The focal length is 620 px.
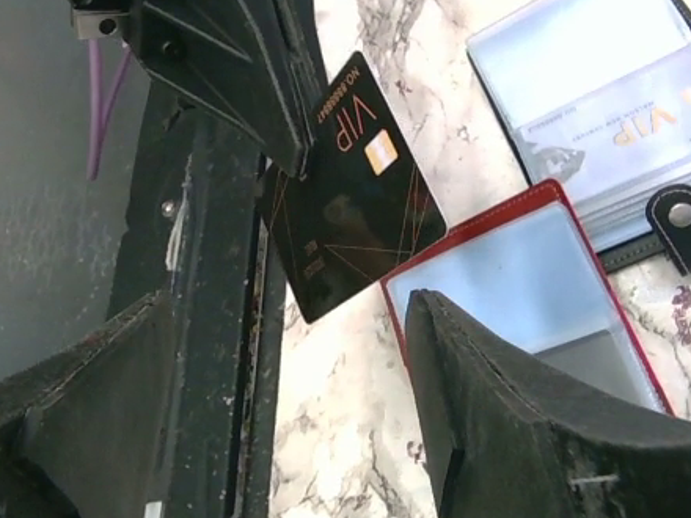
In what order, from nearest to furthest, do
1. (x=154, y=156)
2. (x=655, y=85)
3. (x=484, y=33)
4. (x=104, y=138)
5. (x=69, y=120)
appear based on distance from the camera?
1. (x=655, y=85)
2. (x=484, y=33)
3. (x=154, y=156)
4. (x=104, y=138)
5. (x=69, y=120)

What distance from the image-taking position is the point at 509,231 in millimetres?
296

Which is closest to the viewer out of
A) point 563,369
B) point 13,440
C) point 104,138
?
point 13,440

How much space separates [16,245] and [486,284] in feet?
1.422

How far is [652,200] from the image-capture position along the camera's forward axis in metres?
0.251

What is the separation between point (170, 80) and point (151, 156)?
0.290 meters

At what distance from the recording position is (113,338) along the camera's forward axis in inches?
4.39

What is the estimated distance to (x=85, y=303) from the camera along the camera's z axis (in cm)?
46.2

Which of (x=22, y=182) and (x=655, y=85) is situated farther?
(x=22, y=182)

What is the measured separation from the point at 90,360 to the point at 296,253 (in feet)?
0.344

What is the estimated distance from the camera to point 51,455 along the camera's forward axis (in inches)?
3.14

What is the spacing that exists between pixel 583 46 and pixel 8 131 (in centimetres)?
56.4

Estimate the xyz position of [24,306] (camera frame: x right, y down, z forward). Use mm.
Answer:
(-266, 40, 499)

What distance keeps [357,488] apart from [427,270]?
11.5 centimetres

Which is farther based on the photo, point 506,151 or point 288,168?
point 506,151

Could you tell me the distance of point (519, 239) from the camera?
11.56 inches

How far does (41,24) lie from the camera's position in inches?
26.06

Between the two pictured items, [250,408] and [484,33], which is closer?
[484,33]

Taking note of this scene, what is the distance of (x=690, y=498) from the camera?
46 millimetres

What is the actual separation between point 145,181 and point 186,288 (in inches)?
4.32

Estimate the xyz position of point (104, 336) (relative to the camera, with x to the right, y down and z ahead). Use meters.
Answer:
(-0.045, 0.014, 0.113)

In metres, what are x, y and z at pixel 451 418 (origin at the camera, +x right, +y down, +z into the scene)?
(0.018, 0.028, 0.110)

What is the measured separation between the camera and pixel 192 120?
1.544ft
